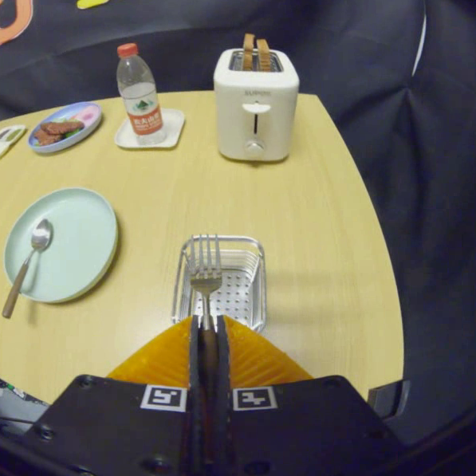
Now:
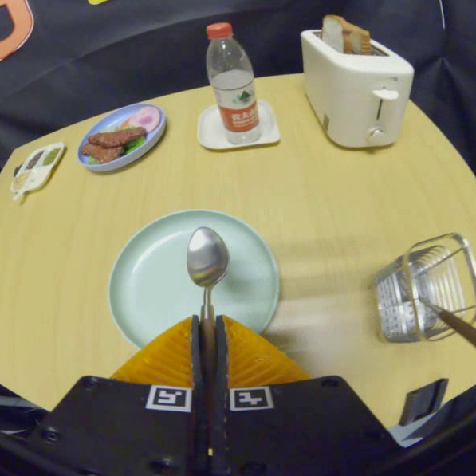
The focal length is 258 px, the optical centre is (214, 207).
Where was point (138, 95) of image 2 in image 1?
[95, 94]
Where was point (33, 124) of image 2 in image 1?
[11, 105]
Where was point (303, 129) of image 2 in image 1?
[203, 139]
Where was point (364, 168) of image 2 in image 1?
[241, 179]
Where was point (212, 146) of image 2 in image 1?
[122, 144]
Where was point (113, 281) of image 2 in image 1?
[12, 235]
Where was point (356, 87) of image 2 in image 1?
[231, 100]
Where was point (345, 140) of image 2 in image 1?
[226, 151]
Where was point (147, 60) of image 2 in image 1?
[111, 63]
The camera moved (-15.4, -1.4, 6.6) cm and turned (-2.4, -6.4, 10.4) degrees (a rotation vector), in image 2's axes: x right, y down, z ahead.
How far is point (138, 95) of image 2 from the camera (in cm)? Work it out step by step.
Match in image 1: (95, 94)
Lens distortion: too large to triangulate
Depth by eye ≈ 67.5 cm
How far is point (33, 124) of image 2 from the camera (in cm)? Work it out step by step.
Match in image 1: (11, 105)
Lens distortion: too large to triangulate
Depth by eye ≈ 69.1 cm
